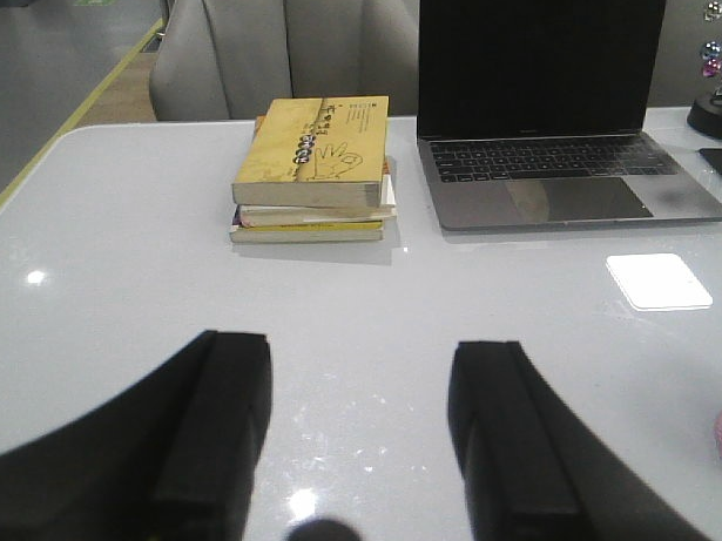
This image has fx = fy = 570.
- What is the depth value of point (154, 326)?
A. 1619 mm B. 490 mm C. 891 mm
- B
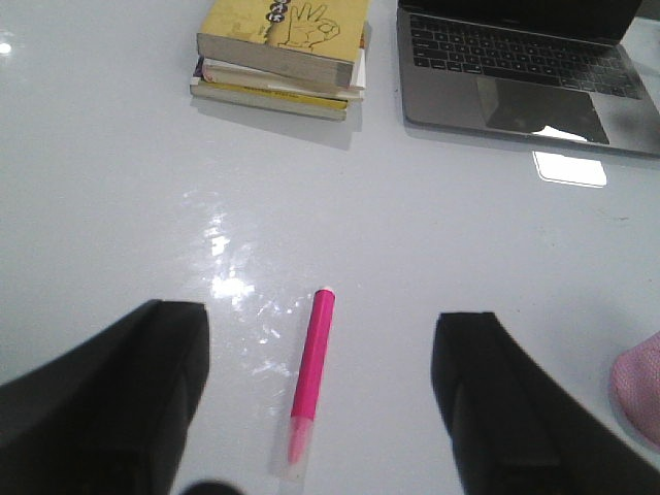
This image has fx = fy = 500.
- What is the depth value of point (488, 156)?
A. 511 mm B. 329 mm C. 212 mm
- A
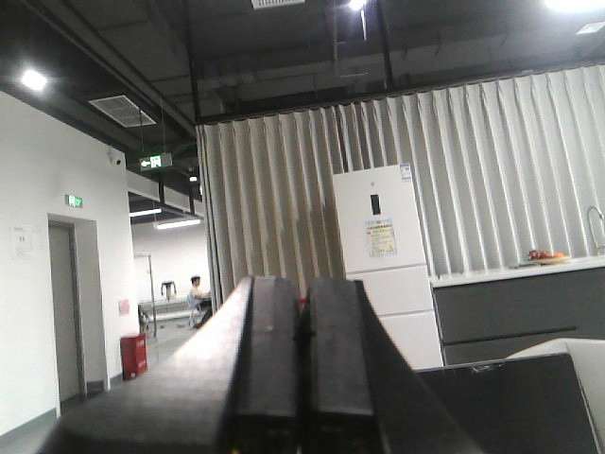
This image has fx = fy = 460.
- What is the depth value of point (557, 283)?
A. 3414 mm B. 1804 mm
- A
